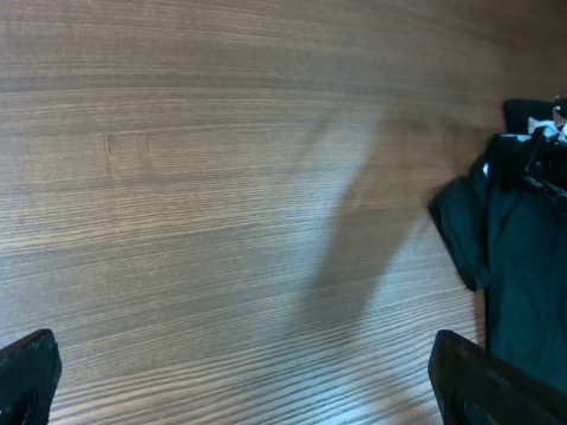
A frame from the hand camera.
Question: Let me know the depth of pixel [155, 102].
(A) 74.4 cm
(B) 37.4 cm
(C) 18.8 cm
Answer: (B)

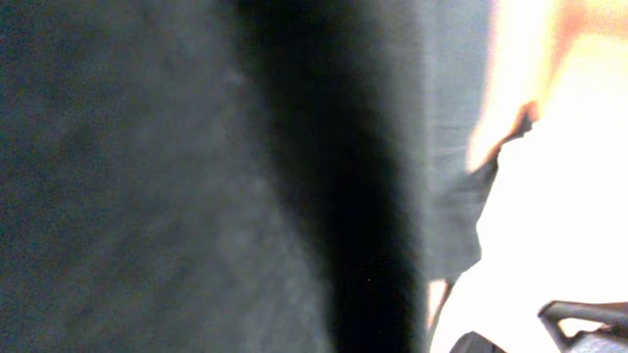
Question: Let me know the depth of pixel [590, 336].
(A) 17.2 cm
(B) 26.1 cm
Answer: (A)

